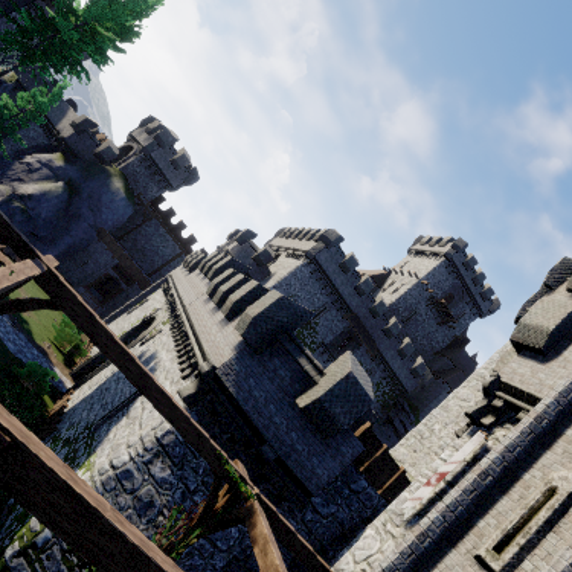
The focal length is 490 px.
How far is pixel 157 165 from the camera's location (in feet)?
186

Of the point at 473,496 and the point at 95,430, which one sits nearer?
the point at 473,496

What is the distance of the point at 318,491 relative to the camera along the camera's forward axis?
1481cm

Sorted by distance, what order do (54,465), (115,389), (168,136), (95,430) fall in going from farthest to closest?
1. (168,136)
2. (115,389)
3. (95,430)
4. (54,465)

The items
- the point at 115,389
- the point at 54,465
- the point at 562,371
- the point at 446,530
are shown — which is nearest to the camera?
the point at 54,465

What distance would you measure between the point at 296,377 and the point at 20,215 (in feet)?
134

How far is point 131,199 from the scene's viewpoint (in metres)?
55.7

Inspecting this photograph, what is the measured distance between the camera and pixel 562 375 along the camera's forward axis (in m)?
11.6

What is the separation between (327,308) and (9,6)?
3396cm

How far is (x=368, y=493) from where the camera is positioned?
16.4 metres

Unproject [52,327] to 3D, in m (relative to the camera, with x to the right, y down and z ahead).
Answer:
(-15.31, 2.81, 35.89)

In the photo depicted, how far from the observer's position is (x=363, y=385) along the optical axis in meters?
14.4

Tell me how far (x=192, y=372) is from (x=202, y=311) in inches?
238

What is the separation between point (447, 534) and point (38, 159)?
169ft

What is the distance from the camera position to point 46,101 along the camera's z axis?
48715 millimetres

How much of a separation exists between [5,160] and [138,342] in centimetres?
3037

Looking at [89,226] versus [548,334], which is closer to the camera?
[548,334]

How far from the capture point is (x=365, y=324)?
52051 mm

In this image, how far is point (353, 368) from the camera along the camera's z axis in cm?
1439

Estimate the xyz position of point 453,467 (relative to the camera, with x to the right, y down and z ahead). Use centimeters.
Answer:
(427, 461, 1178)

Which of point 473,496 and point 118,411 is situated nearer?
point 473,496

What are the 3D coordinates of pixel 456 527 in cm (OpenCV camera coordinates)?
(392, 551, 1058)

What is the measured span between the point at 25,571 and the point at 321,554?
8.44 meters
